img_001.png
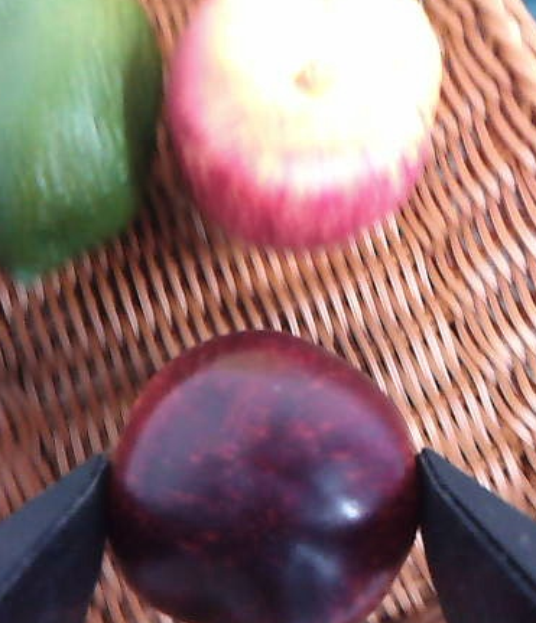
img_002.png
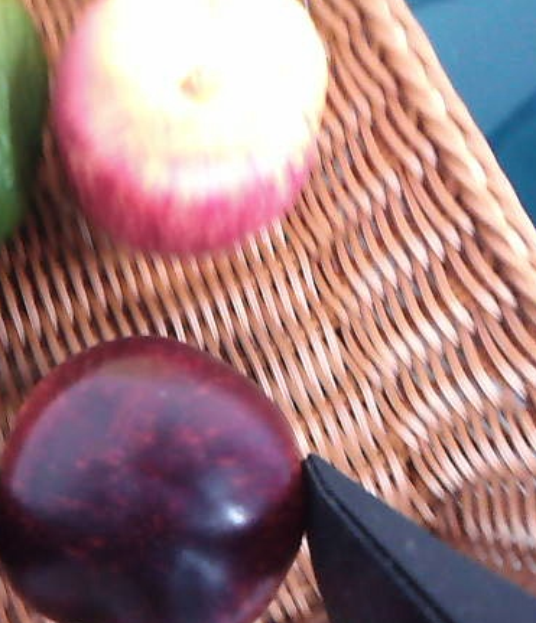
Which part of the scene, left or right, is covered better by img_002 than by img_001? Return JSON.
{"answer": "right"}
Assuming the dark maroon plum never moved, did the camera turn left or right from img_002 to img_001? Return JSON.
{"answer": "left"}
